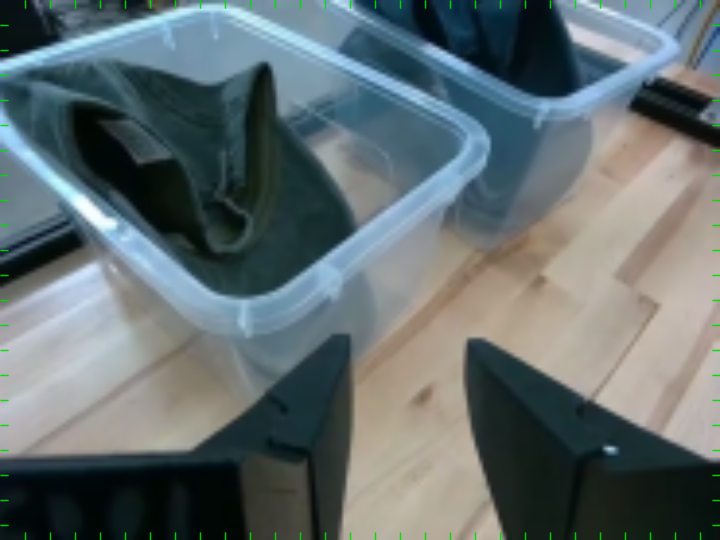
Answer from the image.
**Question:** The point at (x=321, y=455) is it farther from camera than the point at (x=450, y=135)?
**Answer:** no

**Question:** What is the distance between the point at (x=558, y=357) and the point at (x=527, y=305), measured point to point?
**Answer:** It's about 49 millimetres.

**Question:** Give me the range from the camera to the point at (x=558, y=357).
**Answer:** Maybe 347 millimetres.

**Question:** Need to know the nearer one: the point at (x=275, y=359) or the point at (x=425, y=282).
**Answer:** It's the point at (x=275, y=359).

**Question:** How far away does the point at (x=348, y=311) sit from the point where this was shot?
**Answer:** Around 272 millimetres.

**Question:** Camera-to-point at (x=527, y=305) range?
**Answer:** Estimated at 378 millimetres.

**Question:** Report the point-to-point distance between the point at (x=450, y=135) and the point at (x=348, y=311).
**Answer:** I get 114 millimetres.

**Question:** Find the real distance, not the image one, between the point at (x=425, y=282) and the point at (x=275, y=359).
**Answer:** ~173 millimetres

